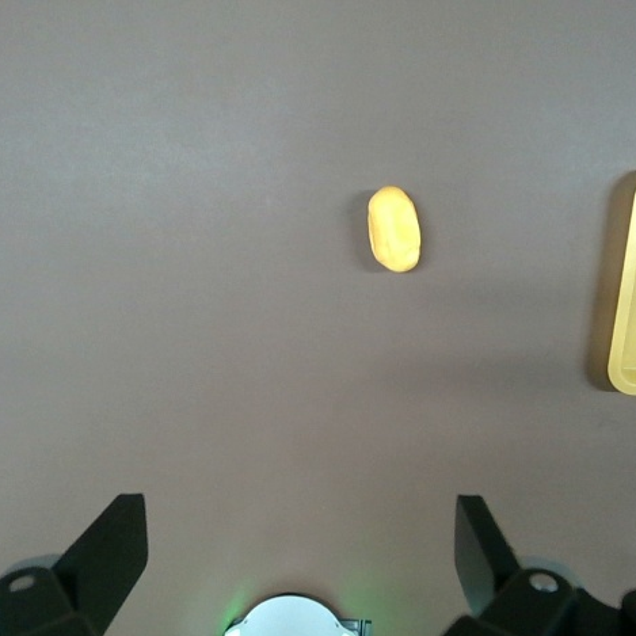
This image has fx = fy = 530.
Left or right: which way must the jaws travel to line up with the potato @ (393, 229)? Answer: right
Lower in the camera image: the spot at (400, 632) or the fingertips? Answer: the spot at (400, 632)
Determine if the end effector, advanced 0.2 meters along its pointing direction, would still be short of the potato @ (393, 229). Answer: yes
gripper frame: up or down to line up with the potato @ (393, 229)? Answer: up
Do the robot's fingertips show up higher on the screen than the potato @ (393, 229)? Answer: no
